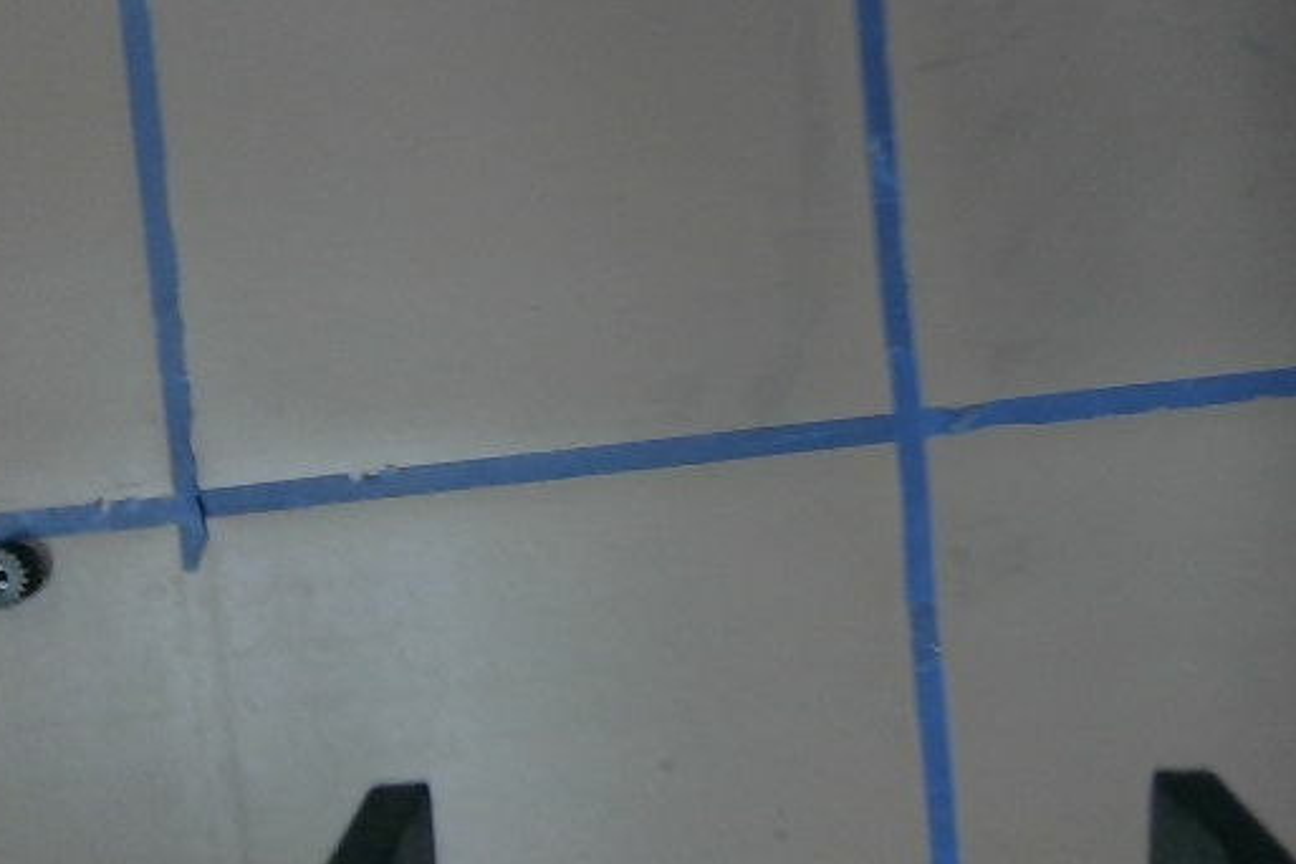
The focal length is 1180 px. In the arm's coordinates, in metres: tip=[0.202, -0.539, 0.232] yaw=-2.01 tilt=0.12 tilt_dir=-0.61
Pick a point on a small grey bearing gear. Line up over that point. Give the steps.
Small grey bearing gear: at (3, 569)
Where the gripper would land: (720, 552)
Gap right in the image ≈ -0.240 m
Gap up in the image ≈ 0.001 m
Image right, in the arm's axes = (cos(yaw), sin(yaw)) = (cos(-2.01), sin(-2.01)) = (-0.425, -0.905)
Image up, in the arm's axes = (-sin(yaw), cos(yaw)) = (0.905, -0.425)
Move = gap right * image right + gap up * image up = -0.240 * (-0.425, -0.905) + 0.001 * (0.905, -0.425) = (0.103, 0.217) m
Target = tip + move = (0.202, -0.539) + (0.103, 0.217) = (0.305, -0.322) m
Length of the move = sqrt(0.103^2 + 0.217^2) = 0.240 m
Lined up to begin with (within 0.02 m)? 0.240 >= 0.02, so no
